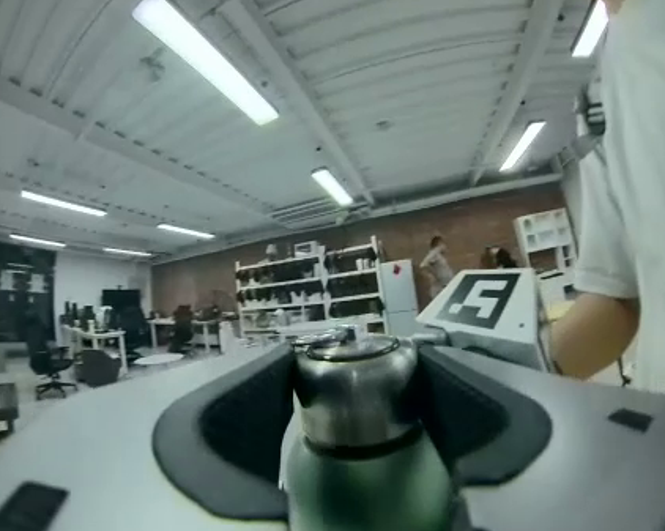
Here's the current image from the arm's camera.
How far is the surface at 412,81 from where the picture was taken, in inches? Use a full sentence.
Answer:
The camera sees the surface at 412,81 at a depth of 66.4 in.
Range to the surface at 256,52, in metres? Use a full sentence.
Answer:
The camera is separated from the surface at 256,52 by 1.267 m.
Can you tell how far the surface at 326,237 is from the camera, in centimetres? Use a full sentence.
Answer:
Looking through the camera, the surface at 326,237 is about 483.6 cm away.
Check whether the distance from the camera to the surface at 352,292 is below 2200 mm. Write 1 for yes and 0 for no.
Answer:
0
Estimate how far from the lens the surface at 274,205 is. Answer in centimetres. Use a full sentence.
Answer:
The surface at 274,205 appears at a camera distance of 447.5 cm.
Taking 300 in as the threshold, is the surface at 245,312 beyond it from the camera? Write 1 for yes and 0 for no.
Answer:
0
